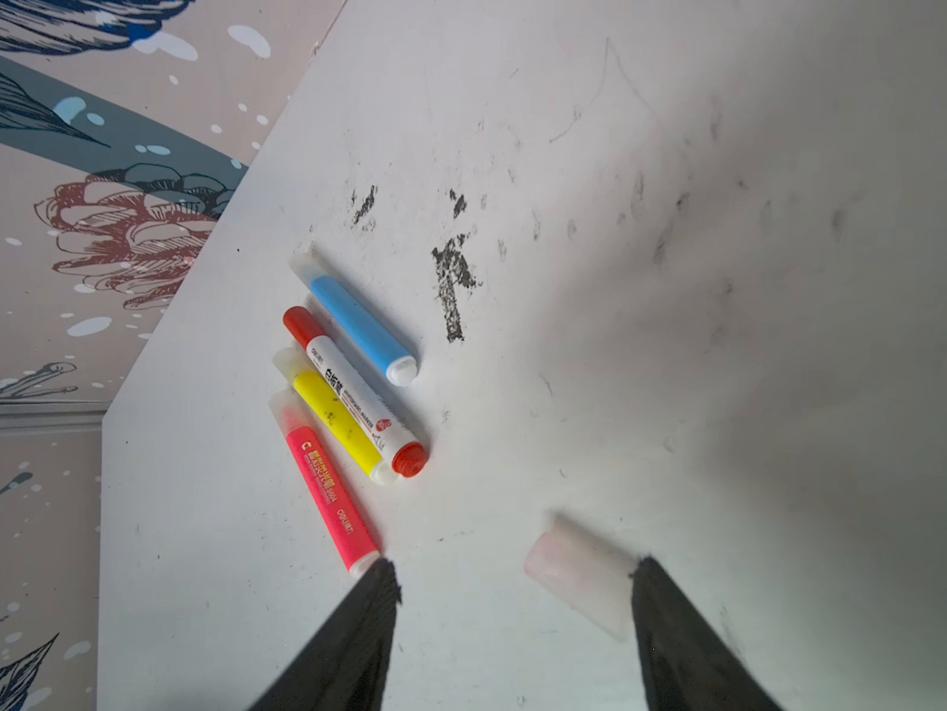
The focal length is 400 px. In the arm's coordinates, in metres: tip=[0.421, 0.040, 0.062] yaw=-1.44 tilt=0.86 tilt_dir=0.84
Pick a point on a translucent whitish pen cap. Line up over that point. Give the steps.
Translucent whitish pen cap: at (582, 569)
Going straight down, the gripper lands at: (602, 527)
Gap right in the picture ≈ -0.008 m
Gap up in the picture ≈ -0.014 m
Picture right, in the arm's axes = (cos(yaw), sin(yaw)) = (cos(-1.44), sin(-1.44)) = (0.130, -0.991)
Picture up, in the arm's axes = (-sin(yaw), cos(yaw)) = (0.991, 0.130)
Move = gap right * picture right + gap up * picture up = -0.008 * (0.130, -0.991) + (-0.014) * (0.991, 0.130) = (-0.015, 0.006) m
Target = tip + move = (0.421, 0.040) + (-0.015, 0.006) = (0.406, 0.046) m
Distance to move = sqrt((-0.015)^2 + 0.006^2) = 0.016 m
Lined up before the move (within 0.02 m)? 0.016 < 0.02, so yes
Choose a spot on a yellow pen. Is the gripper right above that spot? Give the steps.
Yellow pen: at (289, 359)
Going straight down, the gripper lands at: (602, 527)
Gap right in the picture ≈ -0.207 m
Gap up in the picture ≈ 0.070 m
Picture right, in the arm's axes = (cos(yaw), sin(yaw)) = (cos(-1.44), sin(-1.44)) = (0.130, -0.991)
Picture up, in the arm's axes = (-sin(yaw), cos(yaw)) = (0.991, 0.130)
Move = gap right * picture right + gap up * picture up = -0.207 * (0.130, -0.991) + 0.070 * (0.991, 0.130) = (0.042, 0.214) m
Target = tip + move = (0.421, 0.040) + (0.042, 0.214) = (0.463, 0.254) m
Distance to move = sqrt(0.042^2 + 0.214^2) = 0.218 m
Lined up (within 0.02 m)? 0.218 >= 0.02, so no
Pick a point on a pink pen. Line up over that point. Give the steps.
Pink pen: at (357, 546)
Going straight down, the gripper lands at: (602, 527)
Gap right in the picture ≈ -0.127 m
Gap up in the picture ≈ -0.025 m
Picture right, in the arm's axes = (cos(yaw), sin(yaw)) = (cos(-1.44), sin(-1.44)) = (0.130, -0.991)
Picture up, in the arm's axes = (-sin(yaw), cos(yaw)) = (0.991, 0.130)
Move = gap right * picture right + gap up * picture up = -0.127 * (0.130, -0.991) + (-0.025) * (0.991, 0.130) = (-0.041, 0.123) m
Target = tip + move = (0.421, 0.040) + (-0.041, 0.123) = (0.380, 0.163) m
Distance to move = sqrt((-0.041)^2 + 0.123^2) = 0.130 m
Lined up before the move (within 0.02 m)? 0.130 >= 0.02, so no
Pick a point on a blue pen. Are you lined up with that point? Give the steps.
Blue pen: at (380, 346)
Going straight down, the gripper lands at: (602, 527)
Gap right in the picture ≈ -0.105 m
Gap up in the picture ≈ 0.066 m
Picture right, in the arm's axes = (cos(yaw), sin(yaw)) = (cos(-1.44), sin(-1.44)) = (0.130, -0.991)
Picture up, in the arm's axes = (-sin(yaw), cos(yaw)) = (0.991, 0.130)
Move = gap right * picture right + gap up * picture up = -0.105 * (0.130, -0.991) + 0.066 * (0.991, 0.130) = (0.052, 0.113) m
Target = tip + move = (0.421, 0.040) + (0.052, 0.113) = (0.473, 0.153) m
Distance to move = sqrt(0.052^2 + 0.113^2) = 0.124 m
Lined up (within 0.02 m)? 0.124 >= 0.02, so no
